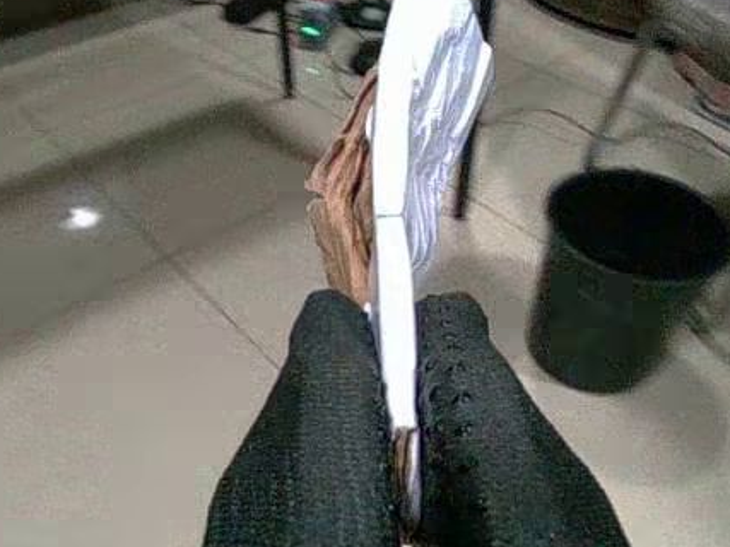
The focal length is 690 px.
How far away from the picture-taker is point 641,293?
34.01 inches

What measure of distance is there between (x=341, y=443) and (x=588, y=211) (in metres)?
1.042

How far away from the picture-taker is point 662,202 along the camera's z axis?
39.60 inches

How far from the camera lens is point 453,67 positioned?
0.134 metres

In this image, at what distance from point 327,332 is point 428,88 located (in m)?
0.060

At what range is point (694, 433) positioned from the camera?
987 mm

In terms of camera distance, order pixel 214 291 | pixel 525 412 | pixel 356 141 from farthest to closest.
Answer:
pixel 214 291, pixel 356 141, pixel 525 412

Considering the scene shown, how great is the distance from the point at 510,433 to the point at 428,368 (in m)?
0.013

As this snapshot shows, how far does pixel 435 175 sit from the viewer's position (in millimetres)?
131

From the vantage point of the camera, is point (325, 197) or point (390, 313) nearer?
point (390, 313)

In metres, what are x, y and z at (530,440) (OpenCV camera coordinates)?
(0.015, 0.016, 0.066)

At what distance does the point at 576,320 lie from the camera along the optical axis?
0.938 meters

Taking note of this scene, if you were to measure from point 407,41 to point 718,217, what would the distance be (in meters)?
0.942

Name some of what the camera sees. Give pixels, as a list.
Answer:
- bin (628, 277)

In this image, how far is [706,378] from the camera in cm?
105.3

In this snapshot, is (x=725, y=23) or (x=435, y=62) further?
(x=725, y=23)

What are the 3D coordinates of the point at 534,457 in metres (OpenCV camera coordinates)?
(0.015, 0.017, 0.064)

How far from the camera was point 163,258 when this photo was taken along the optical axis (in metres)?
1.225
